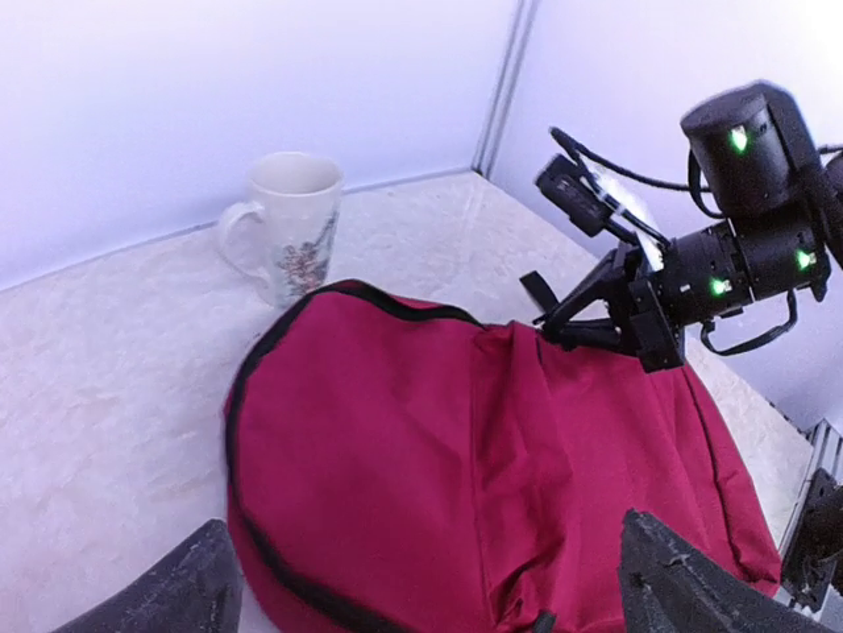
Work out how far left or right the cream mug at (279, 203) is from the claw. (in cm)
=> 12.0 cm to the left
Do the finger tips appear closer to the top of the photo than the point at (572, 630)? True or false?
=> true
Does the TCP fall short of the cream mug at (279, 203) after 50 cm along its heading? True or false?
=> false
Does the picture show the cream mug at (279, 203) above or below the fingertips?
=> above
